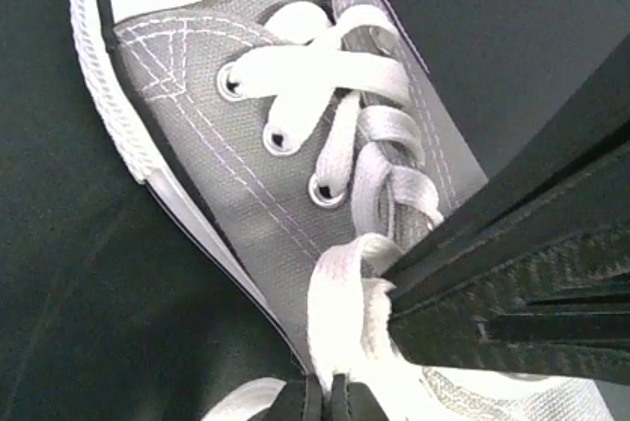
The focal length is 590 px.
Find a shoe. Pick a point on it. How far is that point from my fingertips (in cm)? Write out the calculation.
Where the fingertips would meet: pixel (325, 412), depth ≈ 9.6 cm
Shoe: pixel (256, 79), depth ≈ 13.0 cm
Ahead = object depth - fingertip depth = 13.0 - 9.6 = 3.4 cm
Right of the fingertips ≈ -1.5 cm
Down from the fingertips ≈ -6.1 cm
Total distance = sqrt(ahead^2 + right^2 + down^2) = sqrt(3.4^2 + (-1.5)^2 + (-6.1)^2) = 7.1 cm
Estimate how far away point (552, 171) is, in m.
0.094
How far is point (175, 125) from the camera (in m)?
0.136
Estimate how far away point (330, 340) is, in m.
0.101
